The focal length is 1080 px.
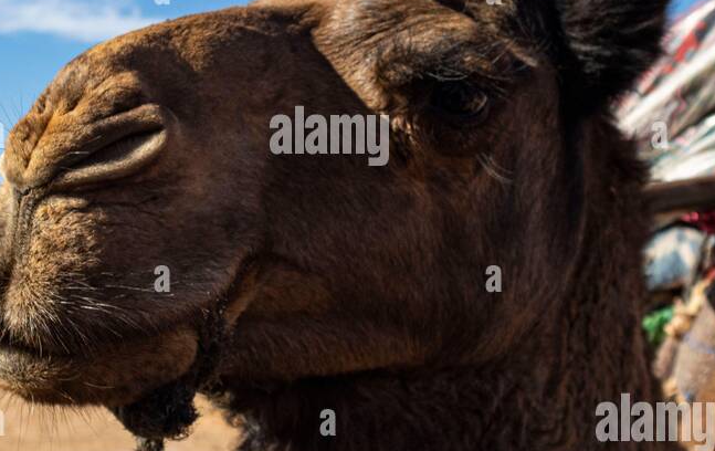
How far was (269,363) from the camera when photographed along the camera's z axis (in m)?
2.28

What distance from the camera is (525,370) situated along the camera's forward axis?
104 inches

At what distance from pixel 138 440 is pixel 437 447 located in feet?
2.34

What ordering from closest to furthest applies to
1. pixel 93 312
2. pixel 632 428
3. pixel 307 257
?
pixel 93 312 < pixel 307 257 < pixel 632 428

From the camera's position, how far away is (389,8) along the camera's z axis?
2545 millimetres

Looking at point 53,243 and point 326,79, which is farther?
point 326,79

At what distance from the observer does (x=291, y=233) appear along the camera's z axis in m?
2.26

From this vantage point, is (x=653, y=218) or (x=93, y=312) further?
(x=653, y=218)

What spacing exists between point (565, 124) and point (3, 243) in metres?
1.54

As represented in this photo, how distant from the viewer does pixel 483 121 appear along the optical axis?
8.23 ft

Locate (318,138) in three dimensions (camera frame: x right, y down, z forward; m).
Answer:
(-0.08, -0.19, 2.34)

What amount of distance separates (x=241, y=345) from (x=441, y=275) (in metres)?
0.52

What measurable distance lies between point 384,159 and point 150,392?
0.75 metres

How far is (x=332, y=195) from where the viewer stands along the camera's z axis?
2329mm

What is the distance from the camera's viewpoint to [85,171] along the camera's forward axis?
1850 millimetres

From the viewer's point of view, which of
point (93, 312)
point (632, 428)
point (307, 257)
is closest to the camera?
point (93, 312)

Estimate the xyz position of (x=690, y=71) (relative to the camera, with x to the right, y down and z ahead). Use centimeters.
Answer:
(155, -72, 508)

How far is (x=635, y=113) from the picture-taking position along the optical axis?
215 inches

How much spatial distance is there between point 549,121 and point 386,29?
21.3 inches

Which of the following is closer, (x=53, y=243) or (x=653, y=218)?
(x=53, y=243)

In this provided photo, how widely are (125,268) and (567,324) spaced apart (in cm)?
132

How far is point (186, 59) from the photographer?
217cm

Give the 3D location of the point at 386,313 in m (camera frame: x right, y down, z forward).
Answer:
(0.06, 0.20, 2.43)
